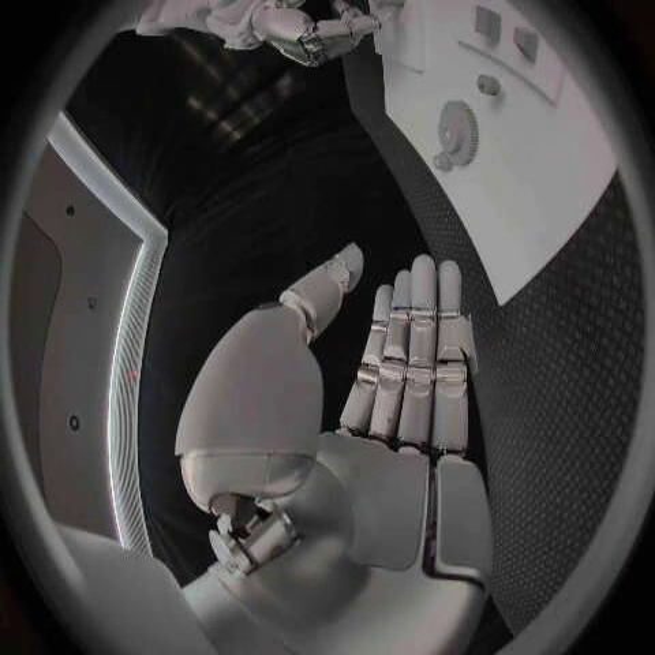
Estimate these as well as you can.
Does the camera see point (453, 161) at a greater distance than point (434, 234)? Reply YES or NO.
NO.
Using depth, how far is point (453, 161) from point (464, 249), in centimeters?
9.3
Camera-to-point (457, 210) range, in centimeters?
18.9
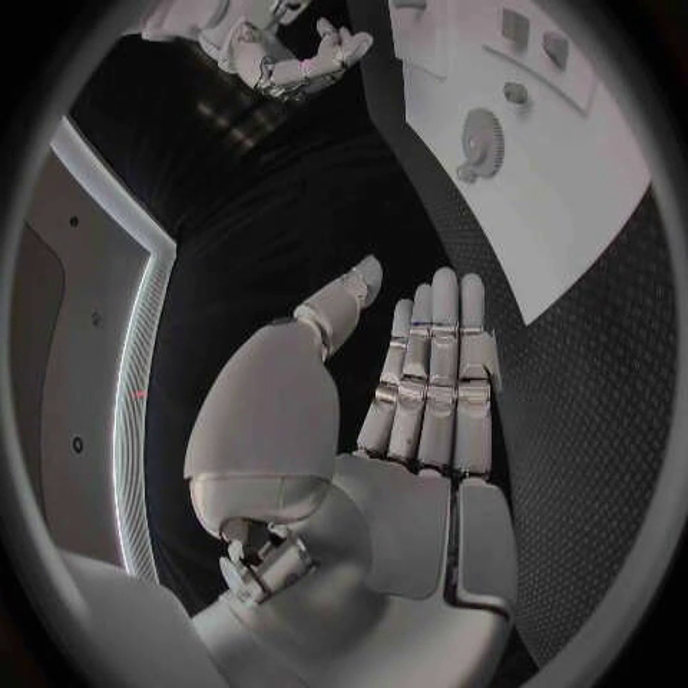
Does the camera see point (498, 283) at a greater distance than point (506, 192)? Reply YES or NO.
YES.
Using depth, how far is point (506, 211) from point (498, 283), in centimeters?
7.3
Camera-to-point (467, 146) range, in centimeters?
13.8
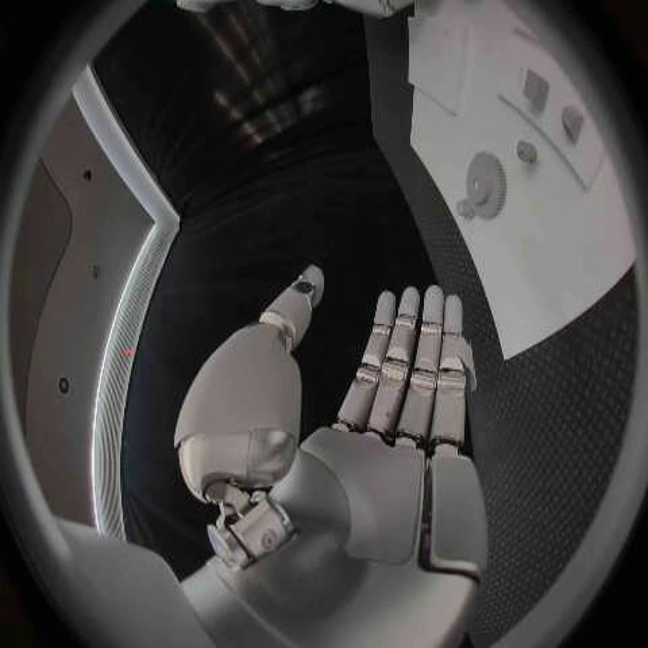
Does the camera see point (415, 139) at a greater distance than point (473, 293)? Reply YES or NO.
YES.
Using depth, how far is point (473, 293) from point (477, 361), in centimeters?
7.8
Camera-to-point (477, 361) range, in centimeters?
21.3
